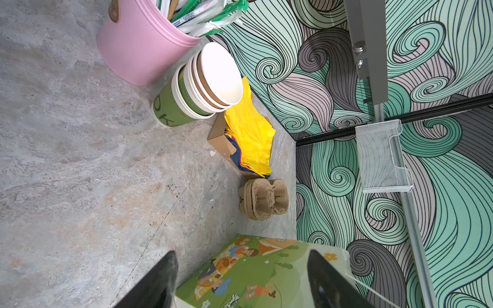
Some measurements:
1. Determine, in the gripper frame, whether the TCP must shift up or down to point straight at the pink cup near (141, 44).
The gripper should go up.
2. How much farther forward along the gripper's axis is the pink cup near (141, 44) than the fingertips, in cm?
About 22.5 centimeters, forward only.
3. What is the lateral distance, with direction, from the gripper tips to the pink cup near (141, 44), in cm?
Around 14.5 centimeters left.
